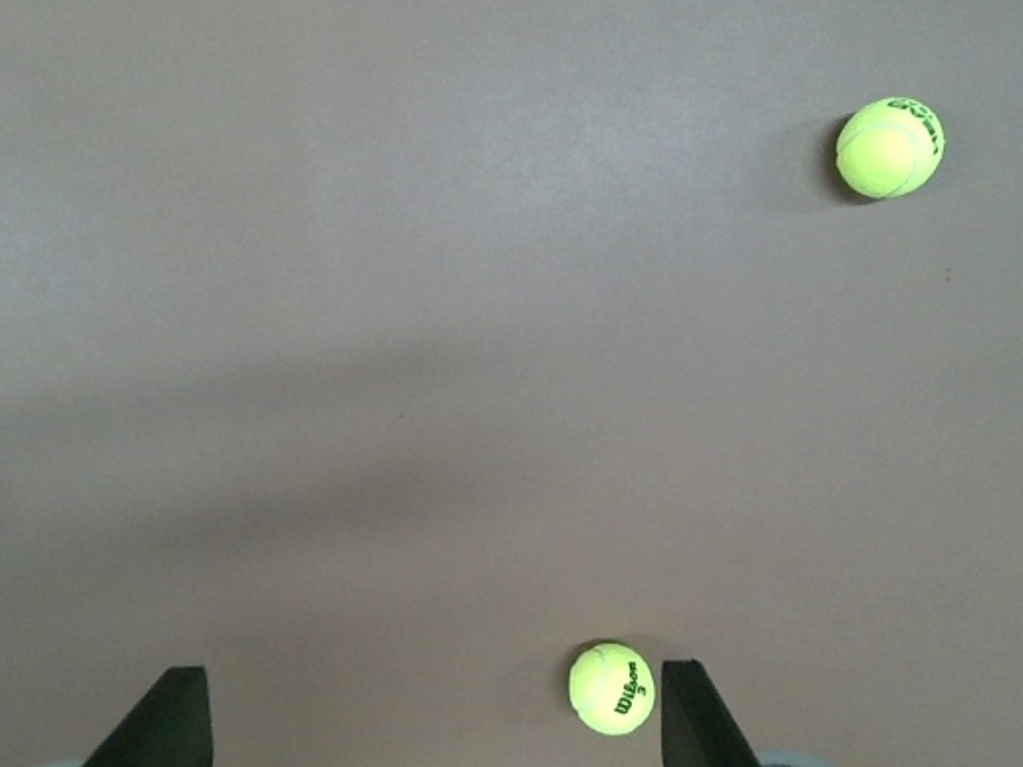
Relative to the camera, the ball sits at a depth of 59 cm.
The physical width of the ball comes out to 7 cm.
